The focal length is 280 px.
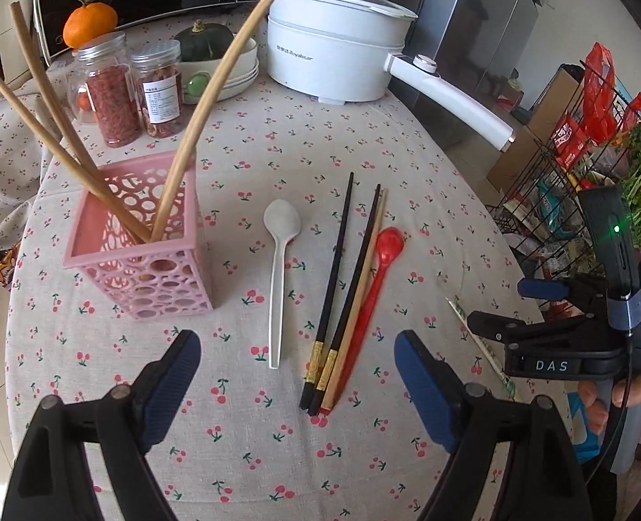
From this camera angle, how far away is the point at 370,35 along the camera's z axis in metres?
0.275

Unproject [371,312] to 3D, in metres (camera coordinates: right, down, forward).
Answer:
(0.042, 0.043, 0.226)

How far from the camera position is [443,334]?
0.753 ft

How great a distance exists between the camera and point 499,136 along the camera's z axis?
0.286 m

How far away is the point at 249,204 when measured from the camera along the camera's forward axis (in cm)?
26.0

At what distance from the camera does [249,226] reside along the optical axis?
247 mm

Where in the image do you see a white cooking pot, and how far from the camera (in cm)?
(335, 44), 28.6 cm

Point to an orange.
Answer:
(90, 24)

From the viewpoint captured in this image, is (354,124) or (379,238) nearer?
(379,238)

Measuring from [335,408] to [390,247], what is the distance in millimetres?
150

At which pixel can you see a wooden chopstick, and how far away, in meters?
[359,287], 0.230 meters

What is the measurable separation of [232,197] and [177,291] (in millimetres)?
130

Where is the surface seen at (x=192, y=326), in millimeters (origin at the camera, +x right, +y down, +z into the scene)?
(-96, 51, 191)

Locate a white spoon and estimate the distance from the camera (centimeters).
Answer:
[279,265], 23.0 centimeters

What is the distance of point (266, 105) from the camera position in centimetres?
35.1

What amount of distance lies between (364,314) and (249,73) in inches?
13.88

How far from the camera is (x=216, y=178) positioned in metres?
0.267

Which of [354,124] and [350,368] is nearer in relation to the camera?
[350,368]

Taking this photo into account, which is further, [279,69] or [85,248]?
[279,69]

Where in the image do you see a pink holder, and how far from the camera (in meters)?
(141, 252), 0.109 meters

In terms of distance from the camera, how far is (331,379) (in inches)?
7.32

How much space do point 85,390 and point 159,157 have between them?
7.34 inches
